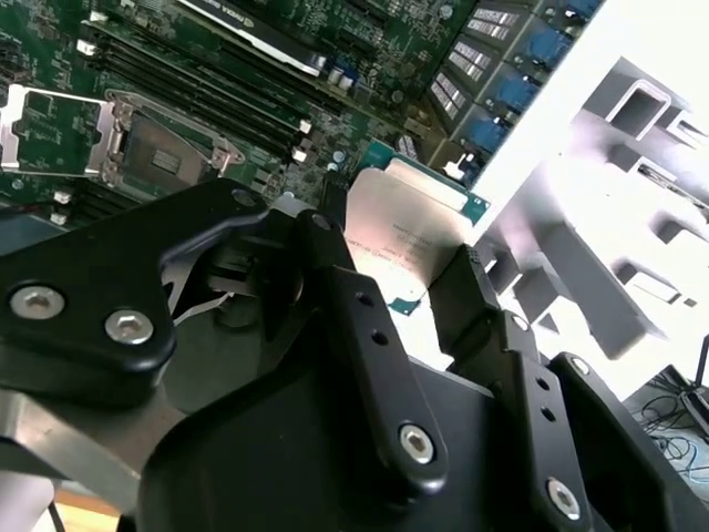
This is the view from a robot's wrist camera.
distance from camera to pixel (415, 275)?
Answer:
The depth of pixel (415, 275) is 0.160 m.
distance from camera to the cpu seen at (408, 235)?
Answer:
The depth of the cpu seen at (408, 235) is 0.147 m.
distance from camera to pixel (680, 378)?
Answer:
The depth of pixel (680, 378) is 1.219 m.
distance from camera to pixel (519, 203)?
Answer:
The depth of pixel (519, 203) is 0.356 m.
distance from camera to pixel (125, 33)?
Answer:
The depth of pixel (125, 33) is 0.273 m.
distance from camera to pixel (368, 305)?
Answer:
The depth of pixel (368, 305) is 0.089 m.
